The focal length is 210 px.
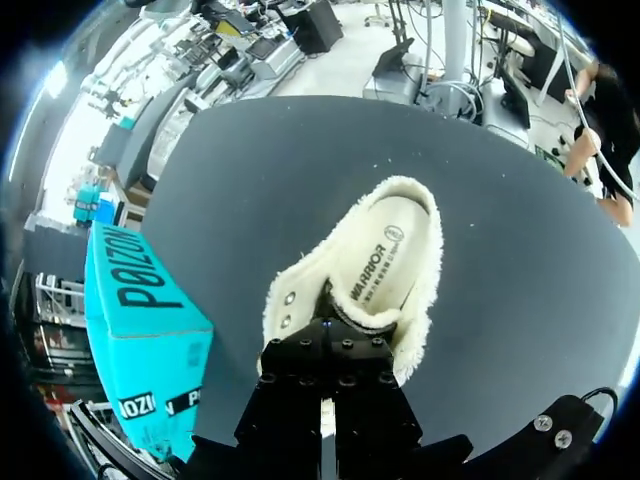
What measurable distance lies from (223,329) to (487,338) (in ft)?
1.02

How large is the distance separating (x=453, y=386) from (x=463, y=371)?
1.8 centimetres

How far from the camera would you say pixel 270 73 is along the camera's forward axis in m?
1.29

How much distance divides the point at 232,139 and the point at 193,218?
0.15m

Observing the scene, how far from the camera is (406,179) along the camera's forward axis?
149 mm

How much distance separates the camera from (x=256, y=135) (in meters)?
0.29

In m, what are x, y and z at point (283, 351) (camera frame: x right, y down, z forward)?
(-0.017, 0.041, 0.075)

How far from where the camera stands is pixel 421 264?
0.468ft

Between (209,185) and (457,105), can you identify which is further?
(457,105)

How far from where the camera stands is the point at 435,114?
0.20m

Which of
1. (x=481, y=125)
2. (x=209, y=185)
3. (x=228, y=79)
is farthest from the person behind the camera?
(x=228, y=79)

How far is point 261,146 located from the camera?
0.28 m

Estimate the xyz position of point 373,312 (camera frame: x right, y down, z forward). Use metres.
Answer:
(0.038, 0.054, 0.162)

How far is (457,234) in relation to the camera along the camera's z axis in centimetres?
17.3

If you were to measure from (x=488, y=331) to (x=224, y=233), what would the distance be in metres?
0.34

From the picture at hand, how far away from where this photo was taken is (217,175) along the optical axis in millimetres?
304

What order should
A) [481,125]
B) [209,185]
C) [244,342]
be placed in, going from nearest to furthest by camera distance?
[244,342]
[209,185]
[481,125]

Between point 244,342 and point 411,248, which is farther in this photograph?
point 244,342

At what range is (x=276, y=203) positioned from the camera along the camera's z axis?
0.25 metres

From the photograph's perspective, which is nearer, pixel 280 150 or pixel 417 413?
pixel 417 413

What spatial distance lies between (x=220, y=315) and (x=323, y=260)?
7.83 inches

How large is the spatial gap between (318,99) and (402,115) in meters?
0.13

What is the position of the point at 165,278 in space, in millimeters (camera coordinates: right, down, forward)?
(-275, 56, 283)
